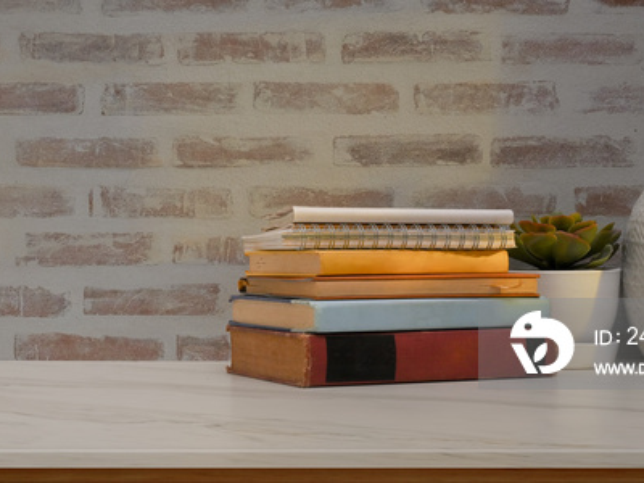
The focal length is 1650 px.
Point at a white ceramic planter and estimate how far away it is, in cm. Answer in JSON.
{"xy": [583, 308], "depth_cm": 138.9}
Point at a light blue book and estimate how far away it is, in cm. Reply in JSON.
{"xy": [383, 314], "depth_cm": 126.5}
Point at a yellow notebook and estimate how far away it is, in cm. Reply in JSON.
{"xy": [379, 263], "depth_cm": 128.6}
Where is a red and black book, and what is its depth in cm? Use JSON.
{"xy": [372, 356], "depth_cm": 125.7}
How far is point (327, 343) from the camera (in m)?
1.248
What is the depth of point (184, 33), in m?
1.547
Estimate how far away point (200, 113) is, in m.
1.551
